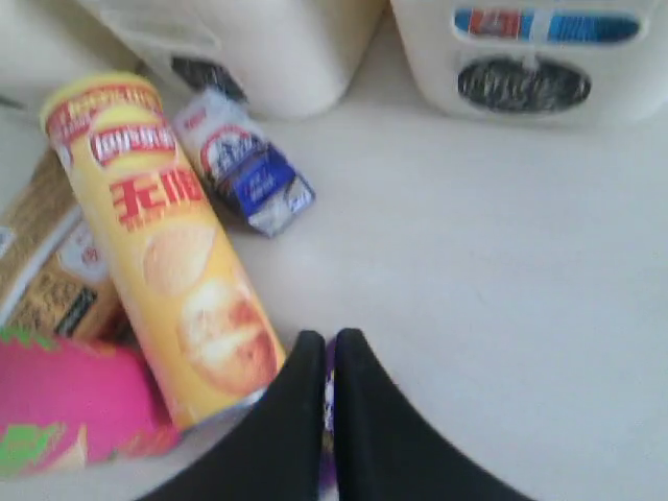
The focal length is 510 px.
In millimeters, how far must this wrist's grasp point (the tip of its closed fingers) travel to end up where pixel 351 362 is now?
23

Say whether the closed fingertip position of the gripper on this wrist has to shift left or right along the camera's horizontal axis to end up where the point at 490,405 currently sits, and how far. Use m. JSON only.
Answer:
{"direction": "right", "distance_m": 0.085}

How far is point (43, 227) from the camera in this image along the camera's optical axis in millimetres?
343

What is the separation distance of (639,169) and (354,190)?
0.553 feet

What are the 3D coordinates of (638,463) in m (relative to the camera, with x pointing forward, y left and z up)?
(0.249, -0.147, -0.113)

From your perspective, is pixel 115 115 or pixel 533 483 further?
pixel 115 115

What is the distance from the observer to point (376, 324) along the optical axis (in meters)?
0.31

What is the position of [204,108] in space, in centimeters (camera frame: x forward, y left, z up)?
(34.5, 8.6, 8.0)

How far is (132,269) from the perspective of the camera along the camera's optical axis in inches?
10.57

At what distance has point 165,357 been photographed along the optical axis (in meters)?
0.26

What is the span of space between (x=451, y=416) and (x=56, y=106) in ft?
0.93

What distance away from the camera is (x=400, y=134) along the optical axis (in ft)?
1.15

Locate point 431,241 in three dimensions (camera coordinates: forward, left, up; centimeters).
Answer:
(31.8, -6.1, -0.8)

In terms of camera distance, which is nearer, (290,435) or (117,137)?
(290,435)

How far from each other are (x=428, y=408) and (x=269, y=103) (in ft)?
0.72

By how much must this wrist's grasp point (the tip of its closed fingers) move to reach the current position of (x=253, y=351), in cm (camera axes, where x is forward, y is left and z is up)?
(15.0, 4.1, -3.2)

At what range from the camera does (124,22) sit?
0.30 meters

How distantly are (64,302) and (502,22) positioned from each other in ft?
0.95

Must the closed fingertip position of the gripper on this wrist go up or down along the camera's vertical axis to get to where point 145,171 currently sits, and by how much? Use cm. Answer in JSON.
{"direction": "up", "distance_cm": 6.3}

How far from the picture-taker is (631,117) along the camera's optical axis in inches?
11.71

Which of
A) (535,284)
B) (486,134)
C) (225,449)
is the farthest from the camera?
(486,134)

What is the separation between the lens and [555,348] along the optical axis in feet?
0.91

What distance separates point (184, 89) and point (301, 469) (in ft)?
1.20

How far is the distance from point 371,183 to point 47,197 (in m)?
0.22

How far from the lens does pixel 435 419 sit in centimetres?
28.2

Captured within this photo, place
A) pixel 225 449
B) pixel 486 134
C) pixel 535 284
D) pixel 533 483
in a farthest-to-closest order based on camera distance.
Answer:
pixel 486 134
pixel 535 284
pixel 533 483
pixel 225 449

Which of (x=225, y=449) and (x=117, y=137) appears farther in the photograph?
(x=117, y=137)
